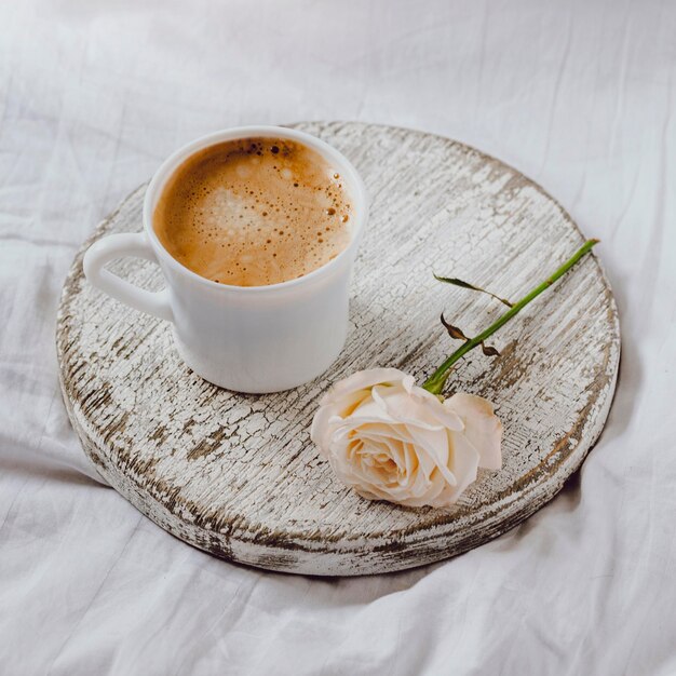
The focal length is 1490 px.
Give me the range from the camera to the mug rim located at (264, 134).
I'd estimate 61.0 centimetres.
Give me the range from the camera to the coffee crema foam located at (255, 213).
I'd estimate 59.6 centimetres.
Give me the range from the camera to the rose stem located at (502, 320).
I'd estimate 61.2 centimetres.
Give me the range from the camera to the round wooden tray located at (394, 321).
I'd estimate 62.9 centimetres.
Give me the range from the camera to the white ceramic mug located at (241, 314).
I'd estimate 56.1 centimetres.
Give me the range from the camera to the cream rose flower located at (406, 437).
I'd estimate 54.1 centimetres.
